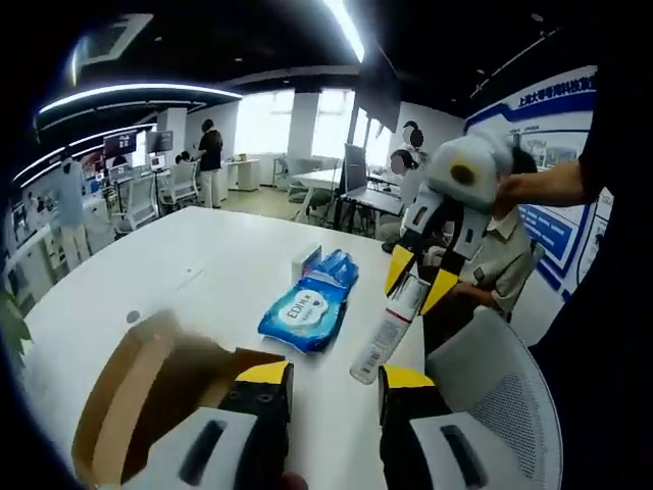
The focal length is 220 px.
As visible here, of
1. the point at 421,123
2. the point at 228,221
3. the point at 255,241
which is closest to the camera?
the point at 255,241

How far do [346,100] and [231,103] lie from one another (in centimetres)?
275.8

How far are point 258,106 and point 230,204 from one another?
2.615 metres

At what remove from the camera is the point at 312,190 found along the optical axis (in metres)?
2.169

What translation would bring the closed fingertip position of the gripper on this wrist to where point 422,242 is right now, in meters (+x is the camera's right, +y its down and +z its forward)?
(0.089, -0.073, 0.079)

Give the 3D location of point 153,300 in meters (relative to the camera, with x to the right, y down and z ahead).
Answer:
(-0.431, 0.083, 0.365)

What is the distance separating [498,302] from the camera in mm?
704

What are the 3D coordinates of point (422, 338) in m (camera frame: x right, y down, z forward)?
(0.177, 0.150, 0.398)

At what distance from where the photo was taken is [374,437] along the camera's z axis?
22.2cm

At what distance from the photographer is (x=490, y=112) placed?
2.113 metres

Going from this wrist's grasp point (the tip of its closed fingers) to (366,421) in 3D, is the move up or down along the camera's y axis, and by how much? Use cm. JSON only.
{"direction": "down", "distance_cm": 17.1}

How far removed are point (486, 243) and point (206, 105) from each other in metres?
6.285

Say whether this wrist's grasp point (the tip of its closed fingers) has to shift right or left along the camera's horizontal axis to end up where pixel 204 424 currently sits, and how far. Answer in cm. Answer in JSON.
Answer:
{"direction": "left", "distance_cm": 3.8}

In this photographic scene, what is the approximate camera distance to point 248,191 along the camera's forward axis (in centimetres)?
407.0

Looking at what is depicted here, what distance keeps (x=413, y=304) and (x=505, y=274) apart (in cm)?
77.7

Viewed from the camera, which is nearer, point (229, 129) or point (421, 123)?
point (421, 123)

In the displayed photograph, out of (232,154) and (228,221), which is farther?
(232,154)

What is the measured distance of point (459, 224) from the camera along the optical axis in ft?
0.643

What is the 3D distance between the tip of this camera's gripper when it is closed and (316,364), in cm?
23.3

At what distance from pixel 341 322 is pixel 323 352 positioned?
8.6 cm

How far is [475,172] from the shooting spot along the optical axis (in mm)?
150

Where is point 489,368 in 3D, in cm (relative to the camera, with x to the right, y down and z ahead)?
(22.1, 14.8, 22.6)

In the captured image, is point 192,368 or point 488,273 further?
point 488,273

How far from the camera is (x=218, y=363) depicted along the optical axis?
24.1 centimetres

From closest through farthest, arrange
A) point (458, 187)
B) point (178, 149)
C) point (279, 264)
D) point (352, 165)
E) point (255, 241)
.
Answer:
point (458, 187)
point (279, 264)
point (255, 241)
point (352, 165)
point (178, 149)

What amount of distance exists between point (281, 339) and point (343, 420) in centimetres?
16.5

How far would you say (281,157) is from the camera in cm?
407.8
